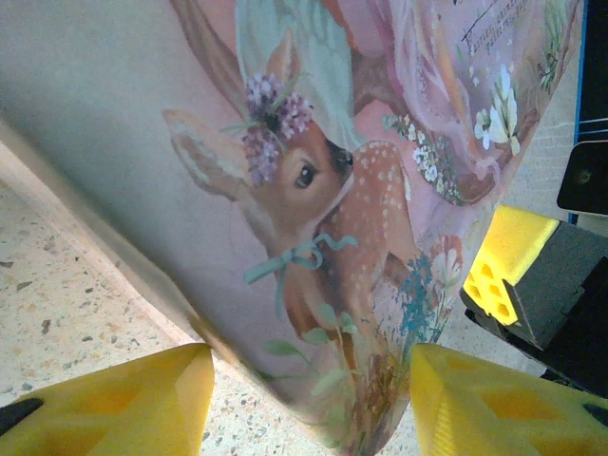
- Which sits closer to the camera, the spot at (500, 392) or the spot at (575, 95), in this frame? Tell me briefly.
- The spot at (500, 392), by the look of it.
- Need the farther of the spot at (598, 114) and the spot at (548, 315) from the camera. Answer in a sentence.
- I'd go with the spot at (598, 114).
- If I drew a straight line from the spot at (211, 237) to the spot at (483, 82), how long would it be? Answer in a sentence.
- That's roughly 98 mm.
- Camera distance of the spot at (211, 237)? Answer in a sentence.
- That's 63 mm.
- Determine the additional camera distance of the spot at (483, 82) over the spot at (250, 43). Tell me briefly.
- About 48 mm.
